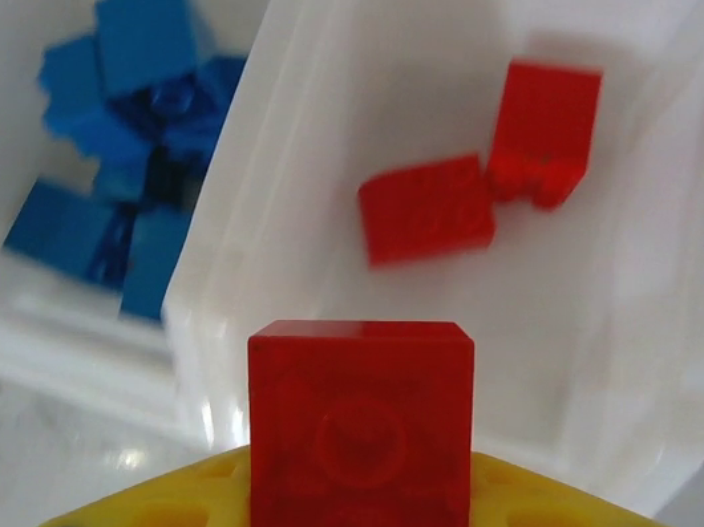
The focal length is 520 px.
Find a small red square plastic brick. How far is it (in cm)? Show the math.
Position in the image: (361, 405)
Endpoints: (251, 456), (469, 456)
Span in the image = 469 - 251 = 218 px
Actual span ≈ 2.9 cm
Distance from the camera = focal length · actual span / span in the image = 520 · 2.9 / 218 = 6.9 cm
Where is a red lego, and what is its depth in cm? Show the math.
Position in the image: (547, 113)
Endpoints: (531, 200), (555, 66)
Span in the image = √((555 - 531)² + (200 - 66)²) = 136 px
Actual span ≈ 4.6 cm
Distance from the camera = focal length · actual span / span in the image = 520 · 4.6 / 136 = 17.6 cm
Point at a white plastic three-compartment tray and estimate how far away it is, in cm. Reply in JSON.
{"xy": [591, 307], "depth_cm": 18.7}
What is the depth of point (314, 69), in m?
0.142
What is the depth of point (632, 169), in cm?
17.9
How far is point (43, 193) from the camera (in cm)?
20.0
